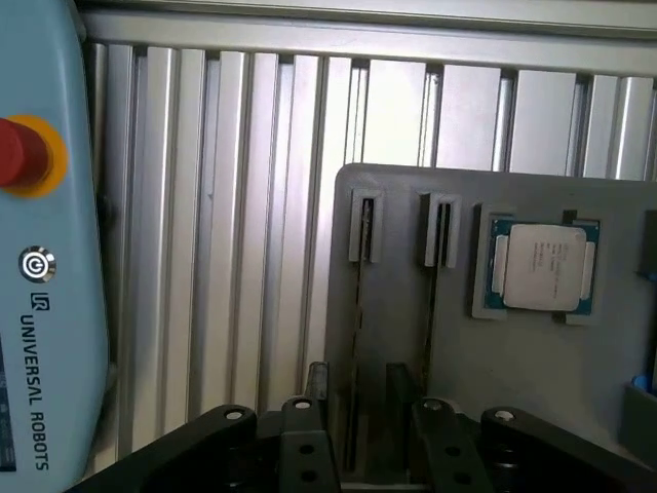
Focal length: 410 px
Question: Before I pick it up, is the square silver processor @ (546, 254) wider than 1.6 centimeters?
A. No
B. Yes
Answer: B.

